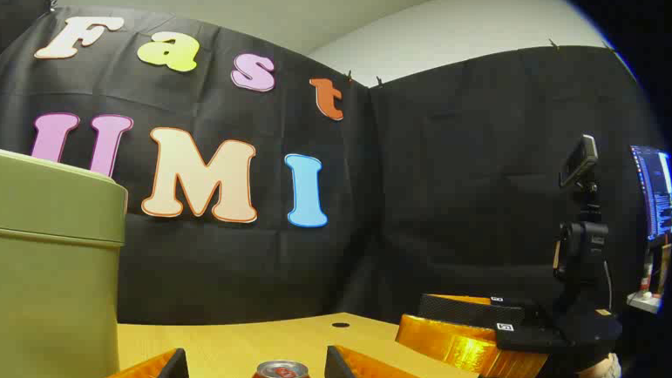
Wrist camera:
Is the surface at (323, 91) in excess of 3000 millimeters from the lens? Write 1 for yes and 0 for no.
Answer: 0
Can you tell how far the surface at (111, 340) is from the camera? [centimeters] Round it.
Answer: 10 centimeters.
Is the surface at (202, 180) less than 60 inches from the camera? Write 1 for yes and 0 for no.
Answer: 1
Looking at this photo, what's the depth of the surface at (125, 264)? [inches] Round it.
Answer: I'd say 20 inches.
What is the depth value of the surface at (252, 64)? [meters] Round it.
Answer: Roughly 0.98 meters from the viewpoint.
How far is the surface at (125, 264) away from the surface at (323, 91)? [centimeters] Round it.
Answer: ~110 centimeters
